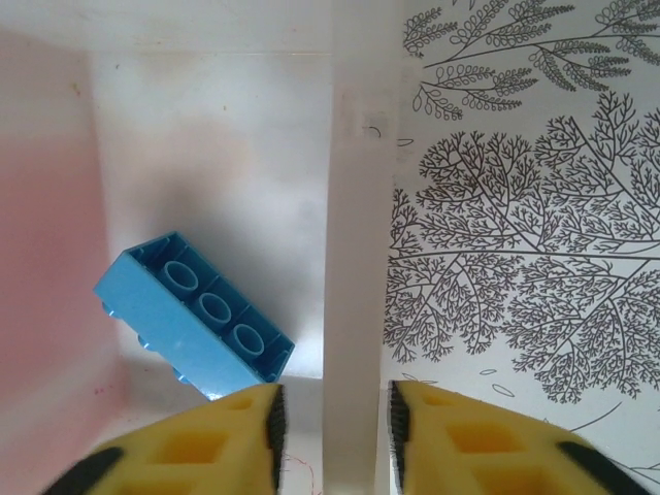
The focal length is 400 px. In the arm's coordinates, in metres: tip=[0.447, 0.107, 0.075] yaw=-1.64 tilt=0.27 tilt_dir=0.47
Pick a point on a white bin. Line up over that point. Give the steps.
White bin: at (356, 258)
Where the gripper would land: (338, 400)
Error right in the picture ≈ 0.005 m
Error up in the picture ≈ 0.038 m
Picture right, in the arm's axes = (cos(yaw), sin(yaw)) = (cos(-1.64), sin(-1.64)) = (-0.069, -0.998)
Picture up, in the arm's axes = (-sin(yaw), cos(yaw)) = (0.998, -0.069)
Move = error right × picture right + error up × picture up = 0.005 × (-0.069, -0.998) + 0.038 × (0.998, -0.069) = (0.038, -0.008) m
Goal = tip + move = (0.447, 0.107) + (0.038, -0.008) = (0.485, 0.099) m
Length of the move = √(0.038² + (-0.008)²) = 0.039 m
Lined up before the move (within 0.02 m)? 0.039 ≥ 0.02, so no
